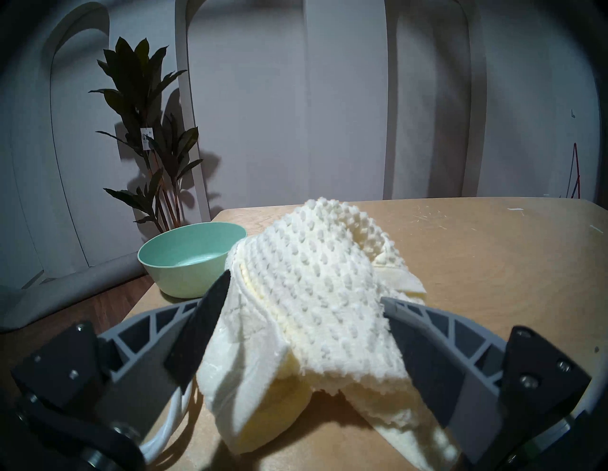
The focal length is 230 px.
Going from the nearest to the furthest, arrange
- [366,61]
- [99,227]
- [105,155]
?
[366,61] → [105,155] → [99,227]

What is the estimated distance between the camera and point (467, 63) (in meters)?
1.447

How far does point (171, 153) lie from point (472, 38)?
232.8 cm

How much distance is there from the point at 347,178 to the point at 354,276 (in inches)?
60.22

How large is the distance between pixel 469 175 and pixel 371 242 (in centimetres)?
208.3

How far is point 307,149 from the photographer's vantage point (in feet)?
5.369

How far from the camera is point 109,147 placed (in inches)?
59.24

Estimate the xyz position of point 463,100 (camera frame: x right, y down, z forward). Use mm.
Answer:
(1258, -1048, 1558)

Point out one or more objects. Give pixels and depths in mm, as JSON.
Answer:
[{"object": "cloth", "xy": [313, 263], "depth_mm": 114}]

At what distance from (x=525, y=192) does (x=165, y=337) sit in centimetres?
259.7

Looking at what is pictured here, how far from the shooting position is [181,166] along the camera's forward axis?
4.683 feet

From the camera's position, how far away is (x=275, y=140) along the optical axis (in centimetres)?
160.6

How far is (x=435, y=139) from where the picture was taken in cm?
166.6

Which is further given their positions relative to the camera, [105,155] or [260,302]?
[105,155]

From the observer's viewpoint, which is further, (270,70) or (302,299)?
(270,70)

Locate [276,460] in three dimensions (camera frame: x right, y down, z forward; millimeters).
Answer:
(-13, 119, 103)

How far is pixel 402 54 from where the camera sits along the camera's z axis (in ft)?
4.686

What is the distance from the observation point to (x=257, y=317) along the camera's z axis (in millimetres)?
119
